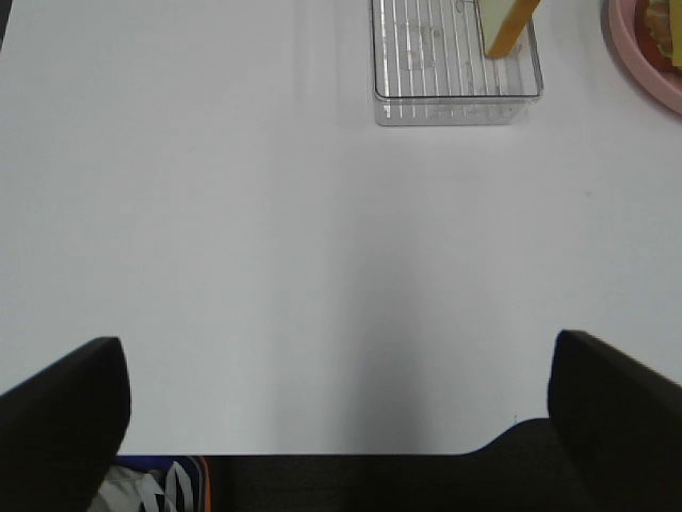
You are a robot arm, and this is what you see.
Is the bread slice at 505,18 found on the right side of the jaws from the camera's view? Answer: Yes.
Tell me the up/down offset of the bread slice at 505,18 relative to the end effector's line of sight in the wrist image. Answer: 8.2 cm up.
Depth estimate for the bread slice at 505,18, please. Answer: 42.6 cm.
